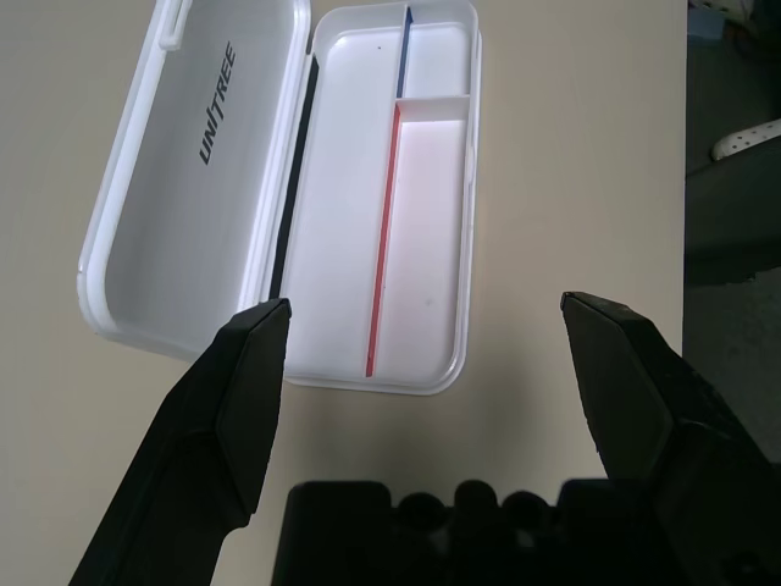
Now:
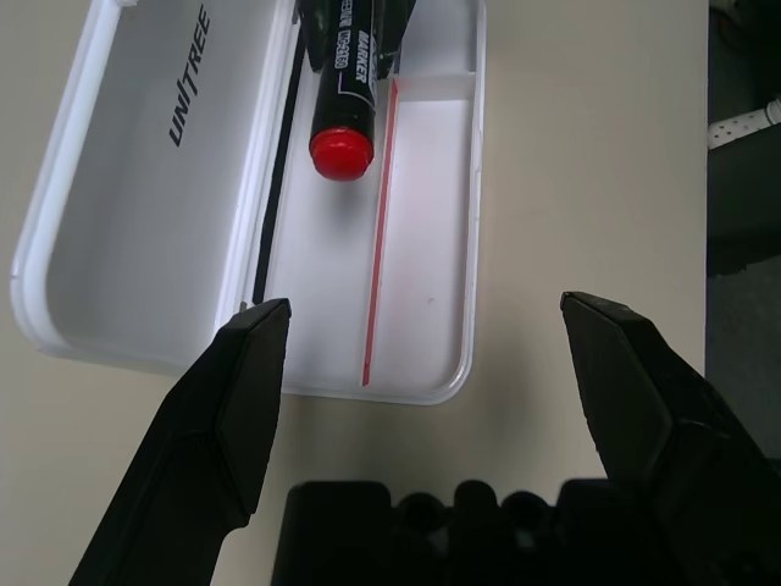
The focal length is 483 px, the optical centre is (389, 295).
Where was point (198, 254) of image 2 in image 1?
[221, 259]
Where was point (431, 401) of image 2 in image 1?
[428, 391]
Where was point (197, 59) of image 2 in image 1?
[223, 88]
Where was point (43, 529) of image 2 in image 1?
[85, 502]
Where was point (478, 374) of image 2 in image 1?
[471, 366]
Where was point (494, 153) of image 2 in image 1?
[488, 166]
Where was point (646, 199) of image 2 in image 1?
[627, 207]
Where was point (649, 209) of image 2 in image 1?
[631, 216]
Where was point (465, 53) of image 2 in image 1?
[461, 77]
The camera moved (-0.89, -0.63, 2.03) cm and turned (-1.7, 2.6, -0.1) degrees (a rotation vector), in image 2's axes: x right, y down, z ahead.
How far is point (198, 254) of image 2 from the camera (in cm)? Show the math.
In image 1: (221, 259)
Lens distortion: small
Corrected for the turn = (221, 259) rotated by (1.7, -2.6, 0.1) degrees = (196, 243)
Shift in y = 243 - 254 = -11 px
Pixels from centre = 243 - 295 = -52 px
Depth = (focal length * move down - pixels from centre * move ahead) / shift = (483 * (-0.63) - (-52) * 2.03) / (-11) = (-304.29 - (-105.56)) / (-11) = -198.73 / (-11) = 18.1 cm
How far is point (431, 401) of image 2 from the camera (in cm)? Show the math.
In image 1: (428, 391)
Lens distortion: small
Corrected for the turn = (428, 391) rotated by (1.7, -2.6, 0.1) degrees = (406, 376)
Shift in x = 406 - 431 = -25 px
Pixels from centre = 406 - 389 = 17 px
Depth = (focal length * move right - pixels from centre * move ahead) / shift = (483 * (-0.89) - 17 * 2.03) / (-25) = (-429.87 - 34.51) / (-25) = -464.38 / (-25) = 18.6 cm
